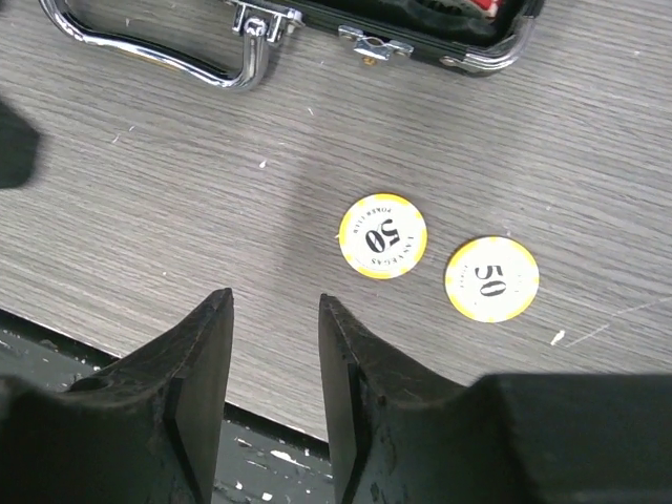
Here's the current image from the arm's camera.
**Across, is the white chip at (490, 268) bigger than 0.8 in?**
Yep

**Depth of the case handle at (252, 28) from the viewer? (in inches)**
7.0 in

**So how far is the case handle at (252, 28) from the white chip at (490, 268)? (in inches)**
5.7 in

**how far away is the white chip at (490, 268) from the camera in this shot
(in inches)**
8.0 in

